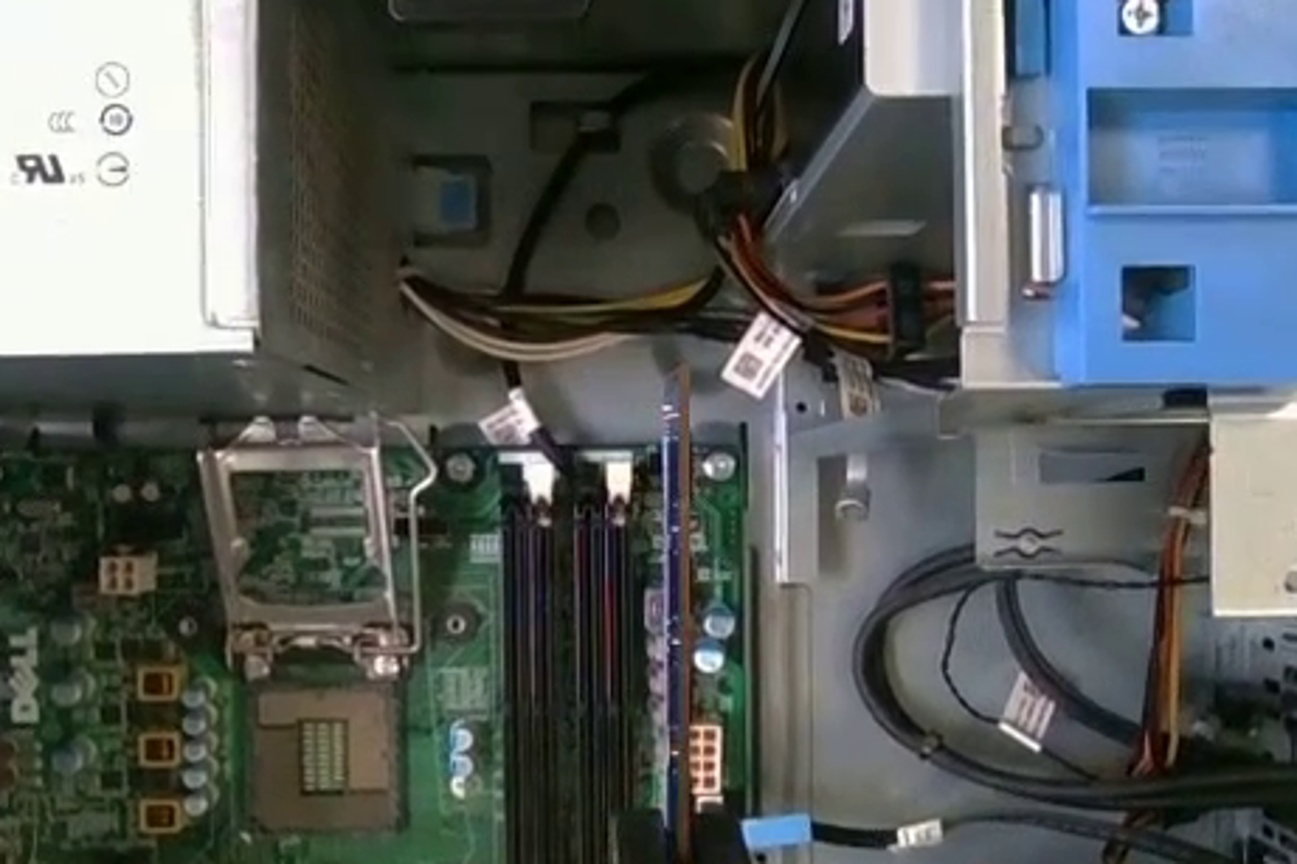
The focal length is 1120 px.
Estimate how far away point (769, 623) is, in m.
0.319
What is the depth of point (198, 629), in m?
0.308
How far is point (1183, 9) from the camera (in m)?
0.158
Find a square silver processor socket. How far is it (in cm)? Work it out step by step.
Position in the image: (322, 755)
Endpoints: (250, 761), (399, 757)
Apparent size = sqrt((399 - 250)**2 + (761 - 757)**2) = 149 px
True size ~ 4.1 cm
Distance from the camera = focal length * true size / apparent size = 1120 * 4.1 / 149 = 30.8 cm
